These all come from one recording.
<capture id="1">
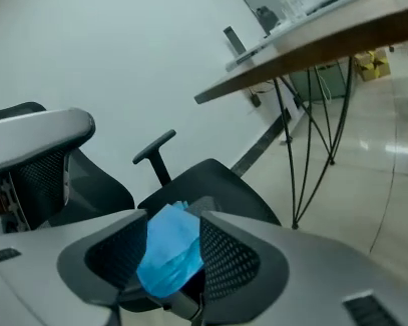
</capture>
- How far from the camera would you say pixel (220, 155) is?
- 109 cm
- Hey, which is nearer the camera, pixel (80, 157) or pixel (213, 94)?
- pixel (213, 94)
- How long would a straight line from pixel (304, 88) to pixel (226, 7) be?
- 104 cm
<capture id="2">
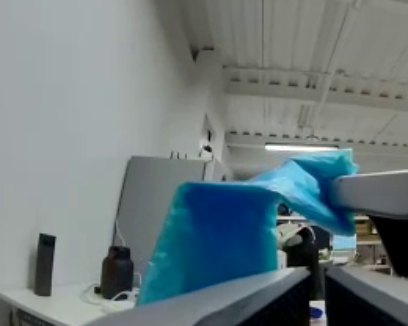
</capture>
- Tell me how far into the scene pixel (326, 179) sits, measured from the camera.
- 17 cm
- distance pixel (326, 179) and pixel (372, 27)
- 223 cm
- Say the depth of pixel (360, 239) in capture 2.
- 297 cm
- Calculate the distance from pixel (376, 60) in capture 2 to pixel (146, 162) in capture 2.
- 230 cm
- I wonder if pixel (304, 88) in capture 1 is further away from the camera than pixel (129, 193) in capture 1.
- yes
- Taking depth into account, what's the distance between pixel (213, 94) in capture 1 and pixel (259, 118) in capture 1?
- 99 cm
